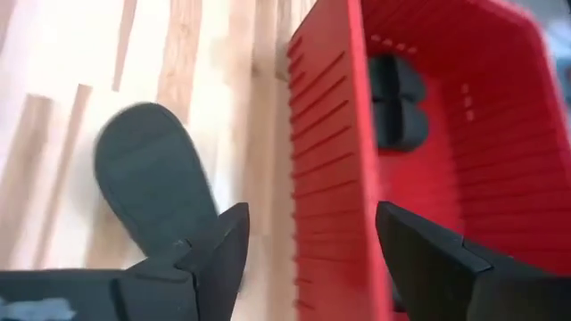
Determine the distance from pixel (409, 156) to pixel (477, 251). Give it in cm.
=> 55.0 cm
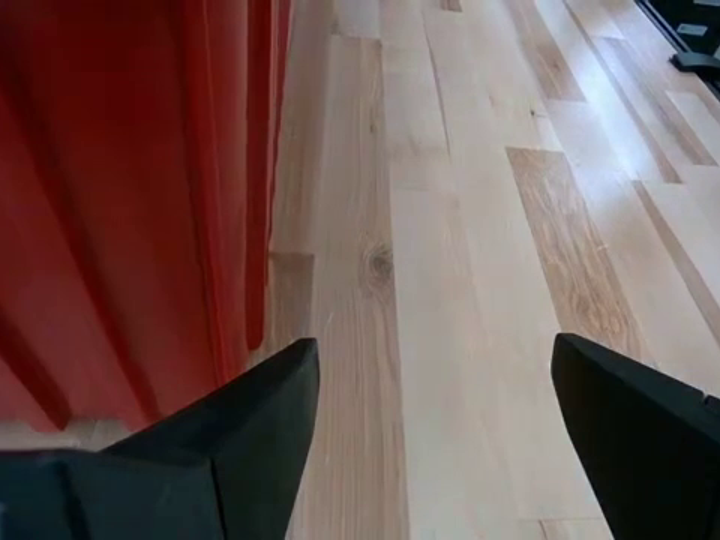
Determine the distance from pixel (368, 201) to pixel (99, 209). Give it in cm.
=> 19.6 cm
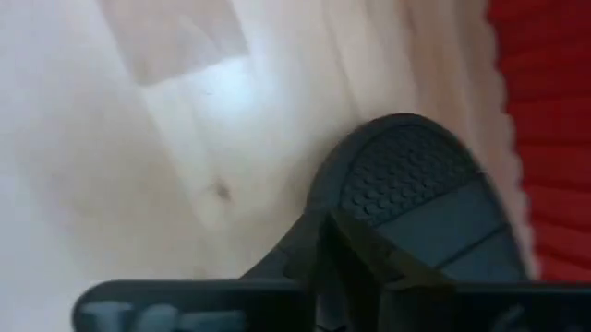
Determine the distance from pixel (373, 31) to pixel (475, 175). Give it in cm.
=> 8.7 cm
